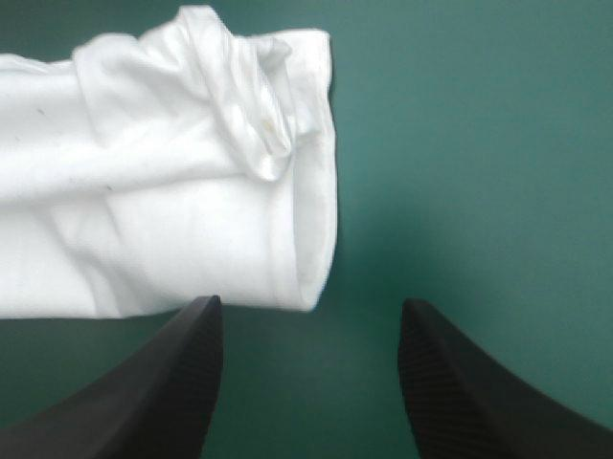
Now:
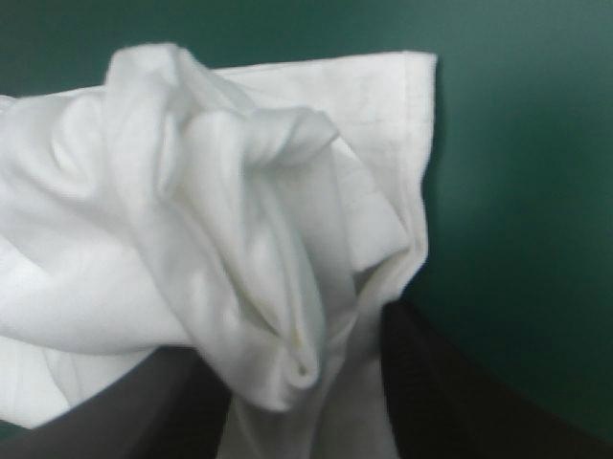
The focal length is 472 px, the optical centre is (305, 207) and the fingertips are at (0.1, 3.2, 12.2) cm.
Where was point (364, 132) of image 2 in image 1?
[296, 69]
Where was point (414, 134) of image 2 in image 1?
[322, 68]
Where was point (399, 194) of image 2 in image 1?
[317, 100]
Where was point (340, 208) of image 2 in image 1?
[290, 97]
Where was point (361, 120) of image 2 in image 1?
[294, 63]
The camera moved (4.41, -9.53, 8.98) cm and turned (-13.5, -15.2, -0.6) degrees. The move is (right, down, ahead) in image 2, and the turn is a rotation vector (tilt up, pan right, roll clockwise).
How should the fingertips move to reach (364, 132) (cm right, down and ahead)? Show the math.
Match in image 1: (296, 69)
Lens distortion: small
With the camera's turn undone = (296, 69) rotated by (13.5, 15.2, 0.6) degrees = (433, -71)
Disparity in y = -71 - 132 = -203 px
Pixels from centre = -71 - 207 = -278 px
Depth = (focal length · move down - pixels from centre · move ahead) / disparity = (472 · (-9.53) - (-278) · 8.98) / (-203) = (-4498.16 - (-2496.44)) / (-203) = -2001.72 / (-203) = 9.9 cm
Right of the camera = (x - centre x) · depth / focal length = (364 - 305) · 9.9 / 472 = 1.2 cm
Down from the camera = (y - centre y) · depth / focal length = (132 - 207) · 9.9 / 472 = -1.6 cm
Offset = (right, down, depth) - fingertips = (1.2, -1.6, 9.9) - (0.1, 3.2, 12.2) = (1.1, -4.8, -2.3) cm
Between the fingers? no
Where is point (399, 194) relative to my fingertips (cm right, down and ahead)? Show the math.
Match in image 1: (317, 100)
Lens distortion: small
With the camera's turn undone = (317, 100) rotated by (13.5, 15.2, 0.6) degrees = (456, -34)
Disparity in y = -34 - 194 = -228 px
Pixels from centre = -34 - 207 = -241 px
Depth = (focal length · move down - pixels from centre · move ahead) / disparity = (472 · (-9.53) - (-241) · 8.98) / (-228) = (-4498.16 - (-2164.18)) / (-228) = -2333.98 / (-228) = 10.2 cm
Right of the camera = (x - centre x) · depth / focal length = (399 - 305) · 10.2 / 472 = 2.0 cm
Down from the camera = (y - centre y) · depth / focal length = (194 - 207) · 10.2 / 472 = -0.3 cm
Offset = (right, down, depth) - fingertips = (2.0, -0.3, 10.2) - (0.1, 3.2, 12.2) = (1.9, -3.5, -2.0) cm
Between the fingers? no
